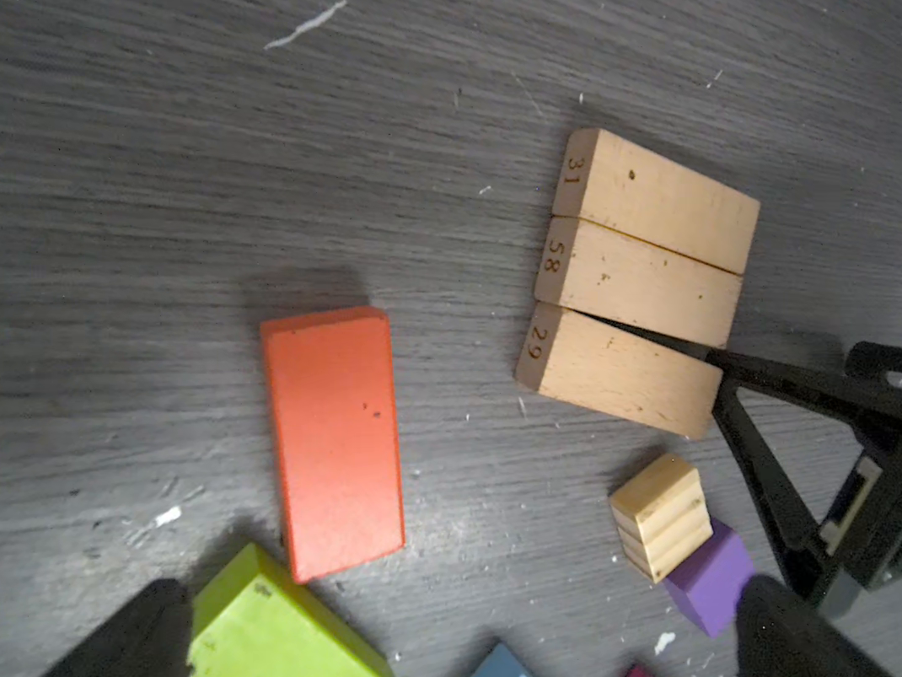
An arrow drawn on the photo from the purple cube at (714, 573) to the orange block at (331, 384) points which way horizontally, left or right?
Answer: left
Would a camera move just long enough to touch the purple cube at (714, 573) be too short to touch the orange block at (331, 384)?
Answer: no
If the purple cube at (714, 573) were pushed toward the right edge of the photo, would it get horizontally farther from the orange block at (331, 384)?
Answer: yes
Treated as a south-up map, would the purple cube at (714, 573) lie to the south of the orange block at (331, 384)?
Answer: no
With one ping from a sonar on the camera, would it pick up the echo off the purple cube at (714, 573) after the one off the orange block at (331, 384)?
Answer: yes
